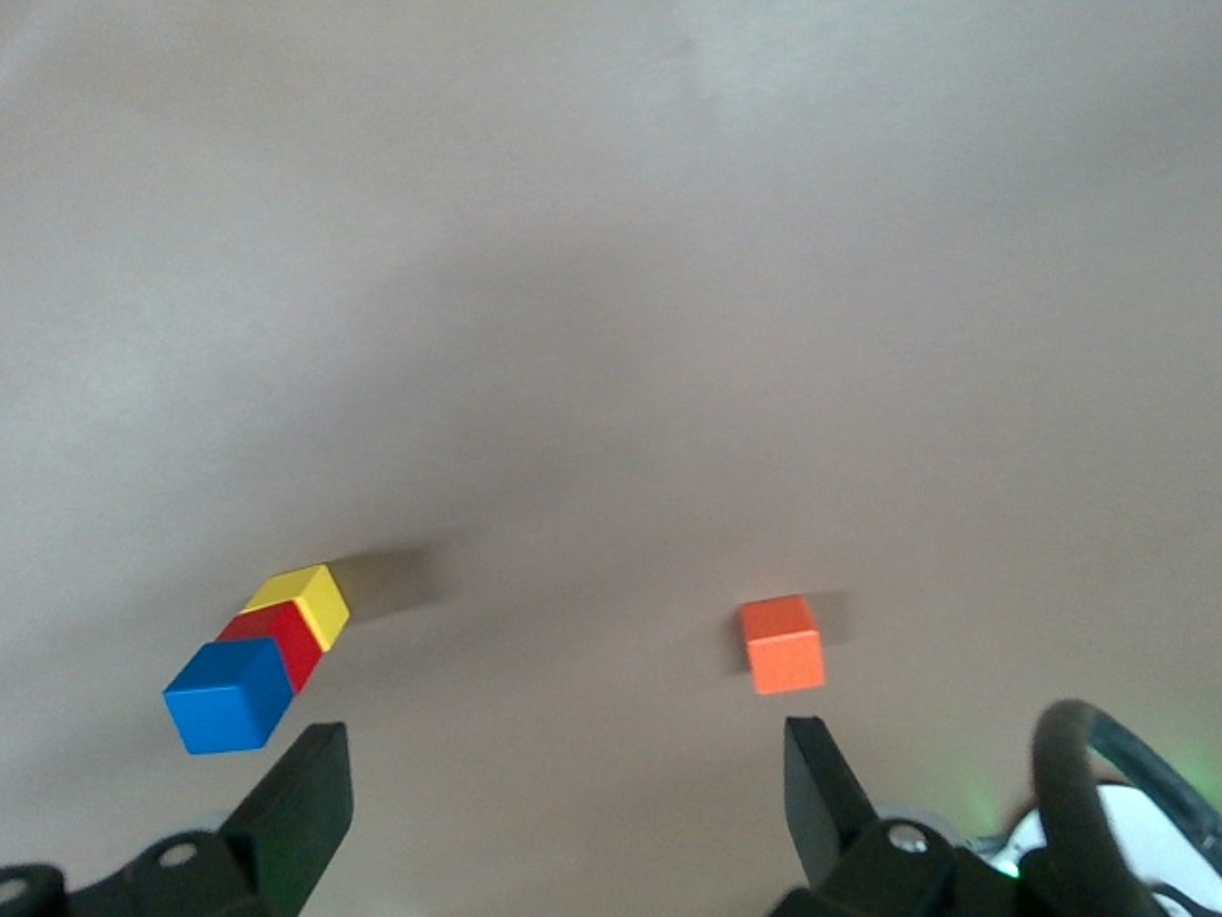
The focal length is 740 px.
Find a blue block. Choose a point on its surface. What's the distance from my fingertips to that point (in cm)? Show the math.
Where the fingertips would meet: at (567, 730), depth: about 16.4 cm
Blue block: at (231, 696), depth: about 43.7 cm
Forward = object depth - fingertip depth = 43.7 - 16.4 = 27.3 cm
Right of the fingertips: about -21.8 cm
Down from the fingertips: about 8.0 cm
Total distance = sqrt(forward^2 + right^2 + down^2) = sqrt(27.3^2 + (-21.8)^2 + 8.0^2) = 35.8 cm
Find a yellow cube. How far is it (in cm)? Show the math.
Pixel: (308, 587)
Edge pixels: (267, 581), (347, 619)
Span in the image = sqrt((347 - 267)^2 + (619 - 581)^2) = 89 px
Actual span: about 6.5 cm
Depth = focal length * actual span / span in the image = 740 * 6.5 / 89 = 54.0 cm
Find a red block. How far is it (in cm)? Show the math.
Pixel: (277, 621)
Edge pixels: (244, 613), (316, 664)
Span in the image = sqrt((316 - 244)^2 + (664 - 613)^2) = 88 px
Actual span: about 6.2 cm
Depth = focal length * actual span / span in the image = 740 * 6.2 / 88 = 52.1 cm
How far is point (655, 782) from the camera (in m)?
0.650
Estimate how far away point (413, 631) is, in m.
0.590
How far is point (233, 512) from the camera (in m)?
0.551
